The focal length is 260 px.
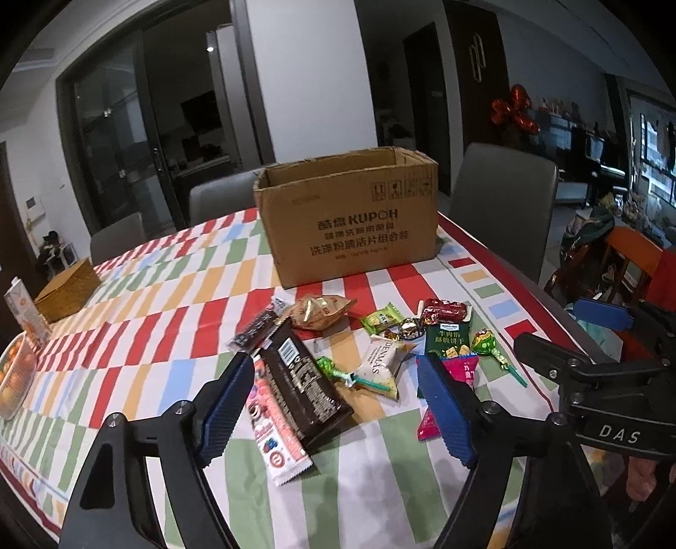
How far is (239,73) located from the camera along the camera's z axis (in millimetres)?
1036

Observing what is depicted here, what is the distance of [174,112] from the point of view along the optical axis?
8.078ft

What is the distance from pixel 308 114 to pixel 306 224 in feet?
4.054

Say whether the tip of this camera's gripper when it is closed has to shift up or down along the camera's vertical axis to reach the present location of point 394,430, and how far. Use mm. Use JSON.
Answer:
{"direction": "down", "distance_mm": 82}

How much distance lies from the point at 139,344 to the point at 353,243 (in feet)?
1.169

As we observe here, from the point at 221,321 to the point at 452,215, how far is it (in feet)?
2.714

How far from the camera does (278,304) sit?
317mm

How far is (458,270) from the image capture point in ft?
1.118

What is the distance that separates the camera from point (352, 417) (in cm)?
20.2

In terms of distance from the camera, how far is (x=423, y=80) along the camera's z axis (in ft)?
7.452

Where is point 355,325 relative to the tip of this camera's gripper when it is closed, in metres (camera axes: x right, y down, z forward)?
(0.024, 0.009, 0.159)

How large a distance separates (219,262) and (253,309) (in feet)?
0.641

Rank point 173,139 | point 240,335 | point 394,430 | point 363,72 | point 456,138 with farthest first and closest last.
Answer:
1. point 173,139
2. point 456,138
3. point 363,72
4. point 240,335
5. point 394,430

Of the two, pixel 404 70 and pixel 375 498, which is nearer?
pixel 375 498

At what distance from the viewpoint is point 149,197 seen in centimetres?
138.1

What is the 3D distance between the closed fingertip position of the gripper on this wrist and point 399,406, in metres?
0.113

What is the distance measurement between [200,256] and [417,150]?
346.0 centimetres

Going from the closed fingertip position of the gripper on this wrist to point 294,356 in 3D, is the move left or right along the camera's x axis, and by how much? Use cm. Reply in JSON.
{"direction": "left", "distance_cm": 3.5}

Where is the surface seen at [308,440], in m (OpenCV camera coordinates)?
(-0.020, 0.118, 0.175)

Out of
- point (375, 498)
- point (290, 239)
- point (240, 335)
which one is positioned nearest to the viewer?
point (375, 498)

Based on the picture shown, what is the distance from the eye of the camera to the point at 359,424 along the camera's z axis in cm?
19.5

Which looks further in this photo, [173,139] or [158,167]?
[173,139]

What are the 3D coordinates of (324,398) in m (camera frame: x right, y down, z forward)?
(-0.008, 0.085, 0.186)

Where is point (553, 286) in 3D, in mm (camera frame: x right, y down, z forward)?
(392, -1, 343)

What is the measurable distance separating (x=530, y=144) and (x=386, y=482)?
3097 mm

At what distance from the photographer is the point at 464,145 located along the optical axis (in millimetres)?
2020

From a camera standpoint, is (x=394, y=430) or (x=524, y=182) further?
(x=524, y=182)
